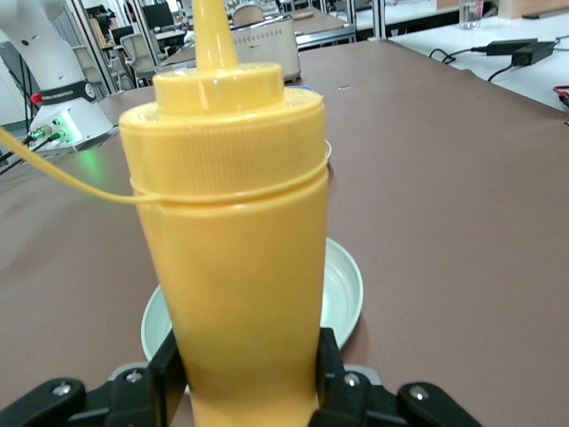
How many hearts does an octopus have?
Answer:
An octopus has three hearts.
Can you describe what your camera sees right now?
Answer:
A yellow squeeze bottle is held up close between black gripper fingers above a brown table, with a pale green round dish behind it and a white robot arm and office furniture in the background.
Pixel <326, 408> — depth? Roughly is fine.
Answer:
99 mm.
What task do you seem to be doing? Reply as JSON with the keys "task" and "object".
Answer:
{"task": "grasping or holding", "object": "yellow squeeze bottle"}
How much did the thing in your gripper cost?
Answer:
I can't tell its price from a photo.
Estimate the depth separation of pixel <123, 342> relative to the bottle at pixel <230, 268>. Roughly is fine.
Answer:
260 mm.
